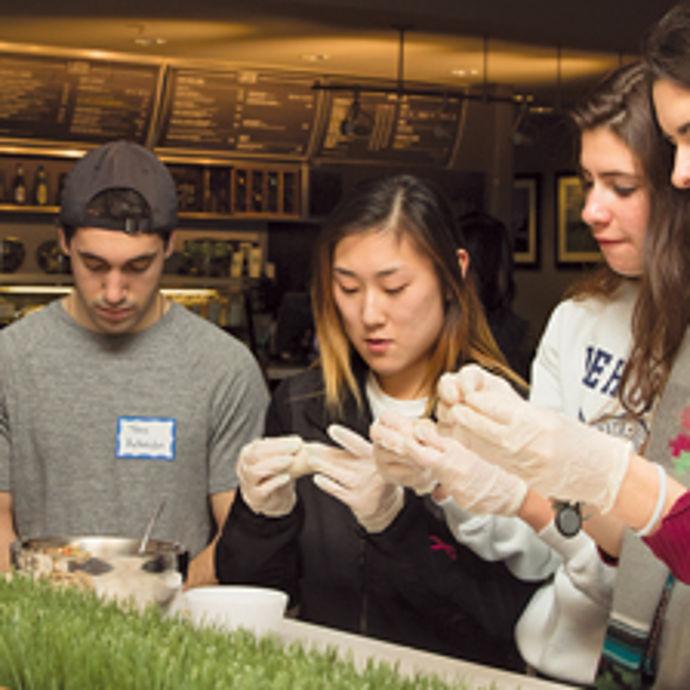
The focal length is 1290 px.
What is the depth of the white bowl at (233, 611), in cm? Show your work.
Edge pixels: (178, 598), (284, 616)
Physical size: about 13.2 cm
Apparent size = sqrt((284 - 178)^2 + (616 - 598)^2) = 108 px
Distance = focal length * physical size / apparent size = 1290 * 13.2 / 108 = 157.7 cm
